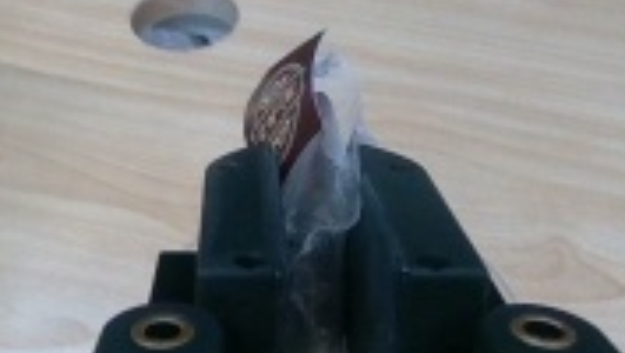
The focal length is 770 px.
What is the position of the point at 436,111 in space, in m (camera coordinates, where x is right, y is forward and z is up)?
(0.048, 0.314, 0.026)

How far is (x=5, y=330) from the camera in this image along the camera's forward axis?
23.9cm

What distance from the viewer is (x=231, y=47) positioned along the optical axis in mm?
336

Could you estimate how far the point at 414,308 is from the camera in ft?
0.253

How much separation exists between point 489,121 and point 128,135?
0.466 ft

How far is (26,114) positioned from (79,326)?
4.19 inches

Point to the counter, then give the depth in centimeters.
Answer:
(580, 142), 30.5 centimeters

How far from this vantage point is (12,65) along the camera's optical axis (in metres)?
0.325

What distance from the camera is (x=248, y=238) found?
83 millimetres

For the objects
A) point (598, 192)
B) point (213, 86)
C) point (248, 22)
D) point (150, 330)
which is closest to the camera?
point (150, 330)

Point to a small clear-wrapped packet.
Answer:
(305, 135)

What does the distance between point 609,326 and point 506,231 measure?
1.76 inches

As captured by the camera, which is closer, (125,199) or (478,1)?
(125,199)

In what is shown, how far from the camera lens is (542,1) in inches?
14.31

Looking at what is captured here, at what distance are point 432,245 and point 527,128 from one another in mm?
238

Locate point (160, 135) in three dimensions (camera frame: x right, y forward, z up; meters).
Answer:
(-0.061, 0.300, 0.016)

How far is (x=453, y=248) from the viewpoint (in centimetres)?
8.2

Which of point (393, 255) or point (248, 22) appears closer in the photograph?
point (393, 255)

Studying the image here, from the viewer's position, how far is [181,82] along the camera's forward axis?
0.320 meters
